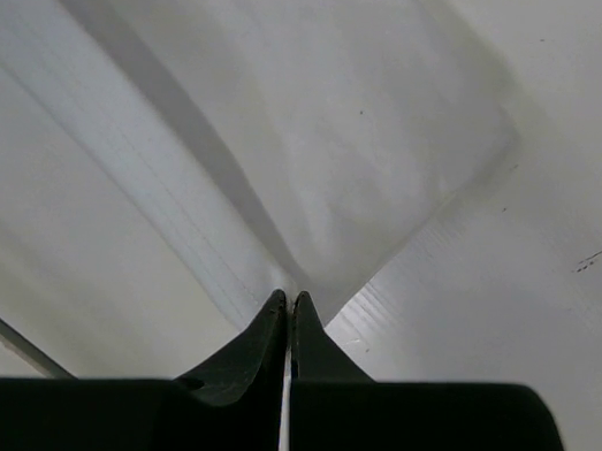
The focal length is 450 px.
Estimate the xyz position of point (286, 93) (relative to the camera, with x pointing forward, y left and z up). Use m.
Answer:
(0.232, 0.007, 0.067)

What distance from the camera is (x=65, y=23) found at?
0.234 m

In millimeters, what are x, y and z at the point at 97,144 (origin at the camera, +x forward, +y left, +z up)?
(260, 116, 46)

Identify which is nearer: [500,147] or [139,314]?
[500,147]

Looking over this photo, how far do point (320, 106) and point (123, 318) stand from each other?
0.199 meters

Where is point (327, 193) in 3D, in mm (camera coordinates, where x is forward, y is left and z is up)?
(249, -15, 17)

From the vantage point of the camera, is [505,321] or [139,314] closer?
[505,321]

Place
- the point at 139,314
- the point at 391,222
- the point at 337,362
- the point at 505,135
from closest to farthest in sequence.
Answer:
the point at 337,362
the point at 505,135
the point at 391,222
the point at 139,314

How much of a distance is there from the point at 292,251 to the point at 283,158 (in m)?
0.055

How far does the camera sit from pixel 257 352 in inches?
3.57

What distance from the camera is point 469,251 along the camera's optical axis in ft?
0.828

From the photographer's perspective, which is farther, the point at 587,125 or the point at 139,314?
the point at 139,314

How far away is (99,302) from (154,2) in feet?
0.639

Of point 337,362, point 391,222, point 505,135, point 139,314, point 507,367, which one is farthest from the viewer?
point 139,314

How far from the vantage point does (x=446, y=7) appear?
0.675 ft

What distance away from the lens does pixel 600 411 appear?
28.4 centimetres

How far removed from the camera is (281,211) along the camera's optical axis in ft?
0.844

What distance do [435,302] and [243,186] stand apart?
0.133 m

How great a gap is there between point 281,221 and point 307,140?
4.9 cm

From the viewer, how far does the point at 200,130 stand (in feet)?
0.808

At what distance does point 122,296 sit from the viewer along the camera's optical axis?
0.304 meters

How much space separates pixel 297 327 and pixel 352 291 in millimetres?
171

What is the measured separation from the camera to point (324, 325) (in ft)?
0.945
